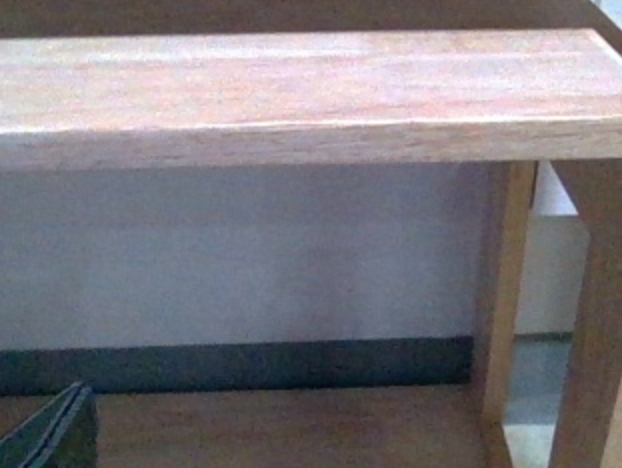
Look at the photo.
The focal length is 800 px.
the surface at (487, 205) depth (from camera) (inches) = 26.5
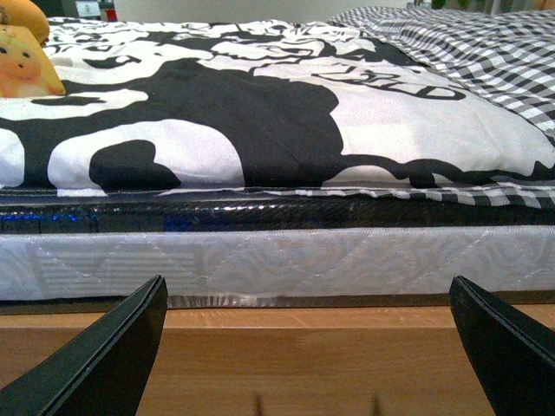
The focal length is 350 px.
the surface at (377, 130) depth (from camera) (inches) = 9.4
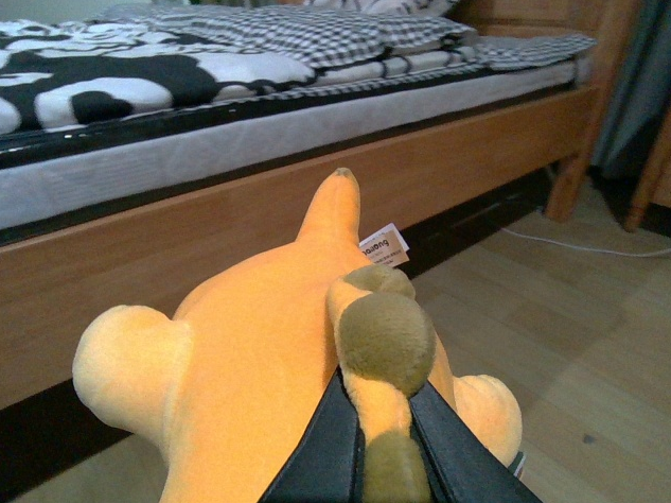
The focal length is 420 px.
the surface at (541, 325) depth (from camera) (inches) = 41.0
